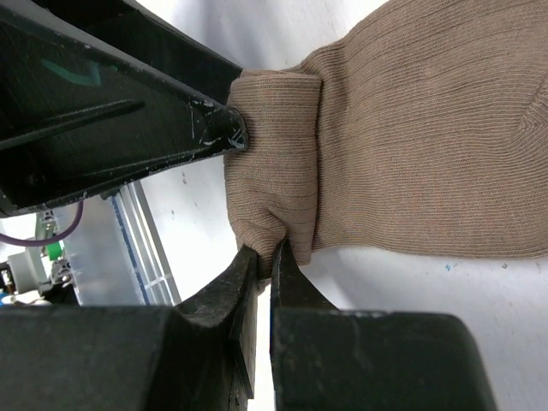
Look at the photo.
Point (479, 294) lies at roughly 103 millimeters from the camera.
From where the picture was taken, point (376, 70) is about 105 millimeters away.
From point (303, 171) to point (443, 298) it is 65 millimeters.
From the lens, point (410, 121) is about 100 millimeters away.
Of point (84, 377) and point (443, 298), the more remote from the camera is point (443, 298).
Point (164, 154) is at a depth of 110 millimeters.
